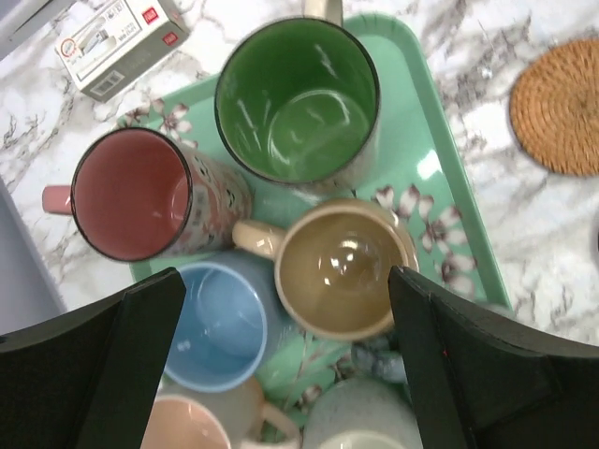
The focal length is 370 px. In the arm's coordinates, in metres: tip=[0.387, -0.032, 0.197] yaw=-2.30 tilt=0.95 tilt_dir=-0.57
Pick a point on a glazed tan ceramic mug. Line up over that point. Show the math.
Glazed tan ceramic mug: at (335, 256)
Going straight down, the gripper lands at: (333, 262)
Gap right in the picture ≈ 0.002 m
Gap up in the picture ≈ 0.005 m
Picture right, in the arm's axes = (cos(yaw), sin(yaw)) = (cos(-2.30), sin(-2.30)) = (-0.666, -0.746)
Picture up, in the arm's axes = (-sin(yaw), cos(yaw)) = (0.746, -0.666)
Move = gap right * picture right + gap up * picture up = 0.002 * (-0.666, -0.746) + 0.005 * (0.746, -0.666) = (0.002, -0.005) m
New position = tip + move = (0.387, -0.032) + (0.002, -0.005) = (0.389, -0.037) m
Length of the move = sqrt(0.002^2 + (-0.005)^2) = 0.005 m
Lined up already (within 0.02 m)? 0.005 < 0.02, so yes
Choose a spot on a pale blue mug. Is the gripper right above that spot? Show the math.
Pale blue mug: at (234, 325)
Going straight down, the gripper lands at: (333, 262)
Gap right in the picture ≈ -0.090 m
Gap up in the picture ≈ -0.057 m
Picture right, in the arm's axes = (cos(yaw), sin(yaw)) = (cos(-2.30), sin(-2.30)) = (-0.666, -0.746)
Picture up, in the arm's axes = (-sin(yaw), cos(yaw)) = (0.746, -0.666)
Move = gap right * picture right + gap up * picture up = -0.090 * (-0.666, -0.746) + (-0.057) * (0.746, -0.666) = (0.017, 0.105) m
New position = tip + move = (0.387, -0.032) + (0.017, 0.105) = (0.404, 0.073) m
Length of the move = sqrt(0.017^2 + 0.105^2) = 0.106 m
Lined up (within 0.02 m)? 0.106 >= 0.02, so no
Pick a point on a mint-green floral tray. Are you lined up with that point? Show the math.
Mint-green floral tray: at (418, 181)
Going straight down, the gripper lands at: (333, 262)
Gap right in the picture ≈ 0.071 m
Gap up in the picture ≈ 0.068 m
Picture right, in the arm's axes = (cos(yaw), sin(yaw)) = (cos(-2.30), sin(-2.30)) = (-0.666, -0.746)
Picture up, in the arm's axes = (-sin(yaw), cos(yaw)) = (0.746, -0.666)
Move = gap right * picture right + gap up * picture up = 0.071 * (-0.666, -0.746) + 0.068 * (0.746, -0.666) = (0.003, -0.098) m
New position = tip + move = (0.387, -0.032) + (0.003, -0.098) = (0.390, -0.130) m
Length of the move = sqrt(0.003^2 + (-0.098)^2) = 0.098 m
Lined up (within 0.02 m)? 0.098 >= 0.02, so no
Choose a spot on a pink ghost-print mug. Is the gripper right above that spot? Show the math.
Pink ghost-print mug: at (146, 196)
Going straight down, the gripper lands at: (333, 262)
Gap right in the picture ≈ -0.141 m
Gap up in the picture ≈ 0.053 m
Picture right, in the arm's axes = (cos(yaw), sin(yaw)) = (cos(-2.30), sin(-2.30)) = (-0.666, -0.746)
Picture up, in the arm's axes = (-sin(yaw), cos(yaw)) = (0.746, -0.666)
Move = gap right * picture right + gap up * picture up = -0.141 * (-0.666, -0.746) + 0.053 * (0.746, -0.666) = (0.133, 0.070) m
New position = tip + move = (0.387, -0.032) + (0.133, 0.070) = (0.520, 0.038) m
Length of the move = sqrt(0.133^2 + 0.070^2) = 0.150 m
Lined up (within 0.02 m)? 0.150 >= 0.02, so no
